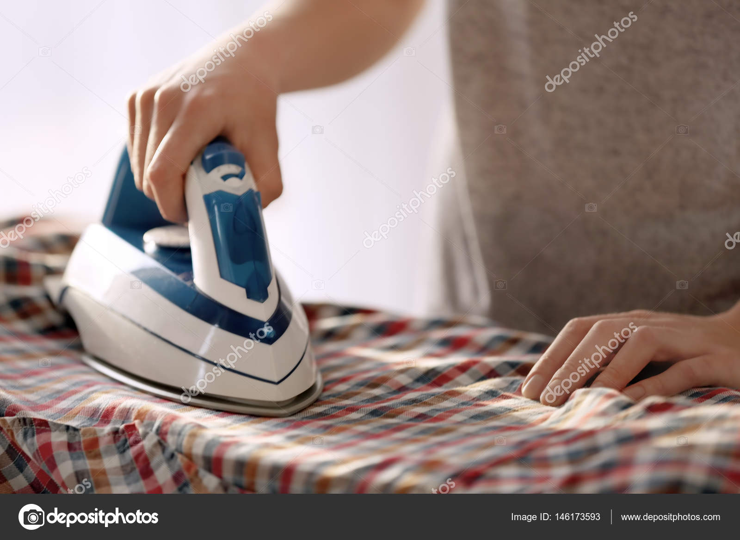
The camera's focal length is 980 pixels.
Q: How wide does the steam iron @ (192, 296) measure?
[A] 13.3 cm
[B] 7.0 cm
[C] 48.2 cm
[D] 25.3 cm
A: A
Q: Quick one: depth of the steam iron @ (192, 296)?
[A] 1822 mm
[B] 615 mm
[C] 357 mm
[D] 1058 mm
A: B
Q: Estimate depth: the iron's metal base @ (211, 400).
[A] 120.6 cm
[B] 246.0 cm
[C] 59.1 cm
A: C
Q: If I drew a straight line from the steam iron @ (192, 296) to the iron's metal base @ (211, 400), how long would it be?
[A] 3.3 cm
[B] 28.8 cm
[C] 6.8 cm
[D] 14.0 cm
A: C
